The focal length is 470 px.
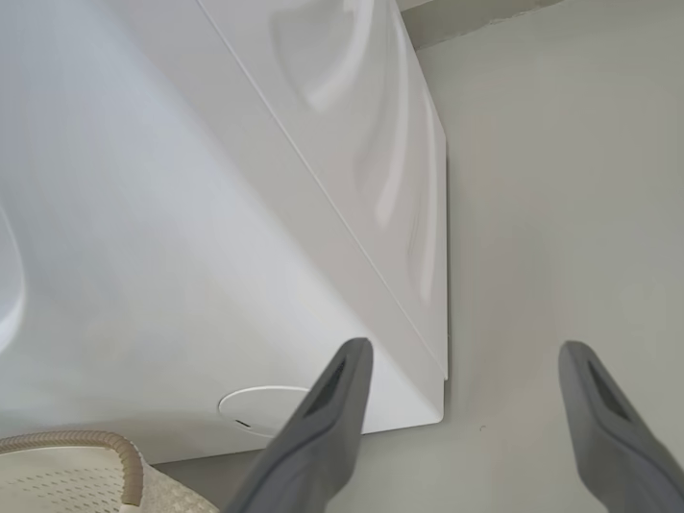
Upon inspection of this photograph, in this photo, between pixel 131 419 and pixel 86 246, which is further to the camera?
pixel 131 419

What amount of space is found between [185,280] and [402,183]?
20.4cm

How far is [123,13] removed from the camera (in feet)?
0.547

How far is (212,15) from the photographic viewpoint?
8.17 inches

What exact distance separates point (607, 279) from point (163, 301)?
344 millimetres

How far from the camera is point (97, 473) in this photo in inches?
17.06

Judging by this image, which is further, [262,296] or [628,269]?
[628,269]

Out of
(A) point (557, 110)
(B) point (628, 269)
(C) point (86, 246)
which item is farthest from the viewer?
(A) point (557, 110)

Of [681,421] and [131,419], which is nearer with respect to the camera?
[681,421]

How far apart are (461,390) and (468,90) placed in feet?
1.556

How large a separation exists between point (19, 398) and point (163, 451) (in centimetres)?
12.7

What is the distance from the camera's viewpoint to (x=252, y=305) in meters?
0.264

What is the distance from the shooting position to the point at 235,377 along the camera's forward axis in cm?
33.0

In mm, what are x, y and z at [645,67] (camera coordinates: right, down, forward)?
(377, -241, 524)

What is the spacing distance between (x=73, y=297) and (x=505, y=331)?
0.314 meters

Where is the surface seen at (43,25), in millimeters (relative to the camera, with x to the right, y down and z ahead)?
(-89, -70, 164)

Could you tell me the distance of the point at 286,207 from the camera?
0.228 meters

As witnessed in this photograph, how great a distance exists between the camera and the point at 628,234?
1.297ft

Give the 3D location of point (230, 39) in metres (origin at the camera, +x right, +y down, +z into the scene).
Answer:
(-0.045, -0.091, 0.214)

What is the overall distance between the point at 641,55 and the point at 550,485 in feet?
1.786

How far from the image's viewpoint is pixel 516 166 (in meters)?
0.530

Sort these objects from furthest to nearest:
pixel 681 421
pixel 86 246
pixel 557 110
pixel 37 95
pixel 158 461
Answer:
pixel 557 110
pixel 158 461
pixel 681 421
pixel 86 246
pixel 37 95

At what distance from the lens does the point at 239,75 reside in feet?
0.712
